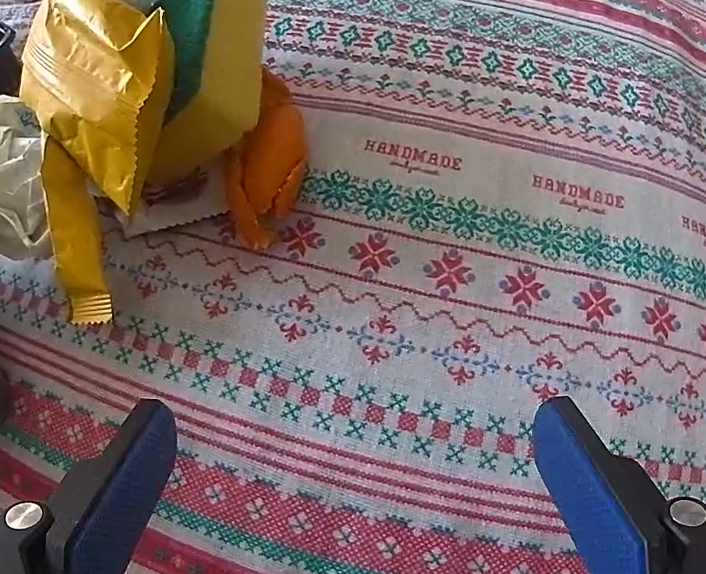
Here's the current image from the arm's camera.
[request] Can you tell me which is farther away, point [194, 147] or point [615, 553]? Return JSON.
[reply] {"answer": "point [194, 147]"}
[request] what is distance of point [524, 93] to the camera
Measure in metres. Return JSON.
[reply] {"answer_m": 0.228}
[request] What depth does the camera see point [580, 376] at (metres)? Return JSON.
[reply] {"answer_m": 0.175}
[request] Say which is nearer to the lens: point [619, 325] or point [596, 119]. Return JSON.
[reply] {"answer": "point [619, 325]"}
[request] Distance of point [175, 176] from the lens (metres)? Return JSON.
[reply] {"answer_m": 0.192}
